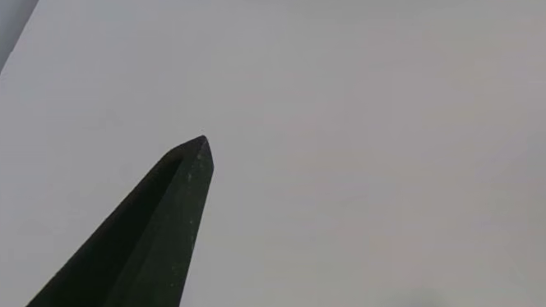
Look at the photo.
**Question:** In the actual world, the spot at (x=269, y=90) is how far from the spot at (x=251, y=34)? I need it in centimeters.
**Answer:** 6.9

**Question:** How far away does the spot at (x=57, y=305) sit from the point where this was shot? I need it in centimeters.
**Answer:** 8.0

**Question:** Tell me the distance from the viewpoint to the spot at (x=251, y=34). I need it in centimeters.
**Answer:** 38.2

**Question:** What's the z-distance of the spot at (x=253, y=33) from the camera? I need it in centimeters.
**Answer:** 38.1

**Question:** Compare the spot at (x=512, y=116) with the spot at (x=160, y=36): which one is closer to the camera?
**Answer:** spot at (x=512, y=116)

